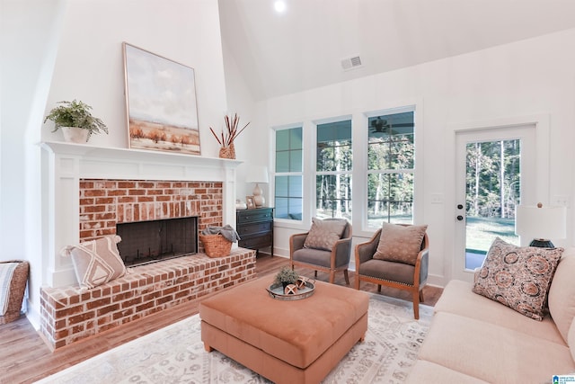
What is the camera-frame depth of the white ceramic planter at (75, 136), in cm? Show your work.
Edge pixels: (61, 131), (90, 134)
Physical size parallel to the image plane ≈ 25.6 cm
Size in pixels = √((90 - 61)² + (134 - 131)²) = 29 px
Focal length ≈ 290 px
Distance from the camera = focal length · physical size / size in pixels = 290 · 25.6 / 29 = 256.0 cm
